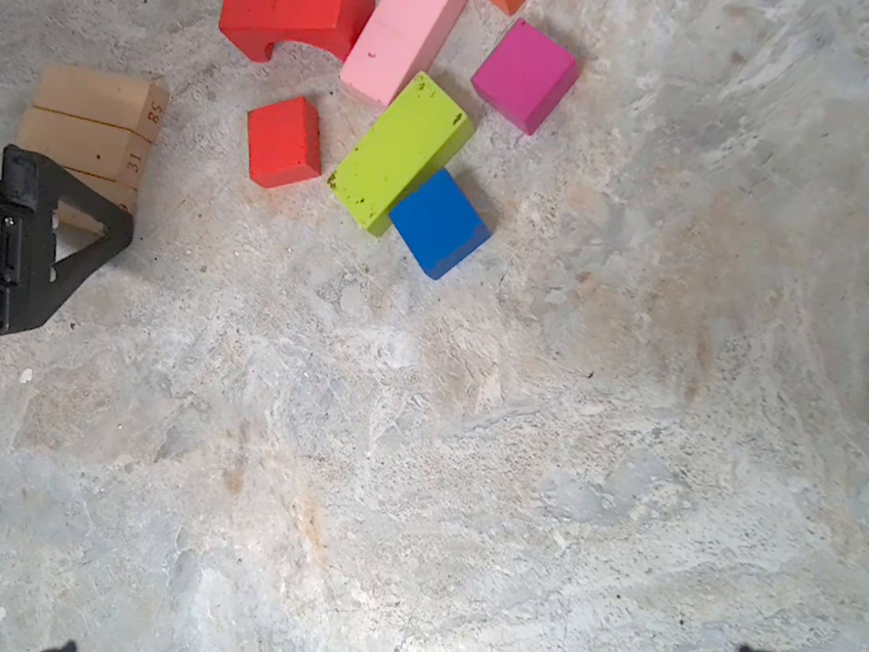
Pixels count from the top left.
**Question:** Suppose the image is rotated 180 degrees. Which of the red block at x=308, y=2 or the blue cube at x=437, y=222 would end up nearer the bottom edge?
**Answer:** The red block.

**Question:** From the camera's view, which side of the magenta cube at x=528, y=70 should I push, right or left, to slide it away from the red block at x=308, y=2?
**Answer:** Left.

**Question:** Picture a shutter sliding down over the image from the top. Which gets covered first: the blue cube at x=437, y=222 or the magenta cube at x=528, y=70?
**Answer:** The magenta cube.

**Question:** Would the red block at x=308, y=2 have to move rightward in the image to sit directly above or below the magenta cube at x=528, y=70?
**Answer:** Yes.

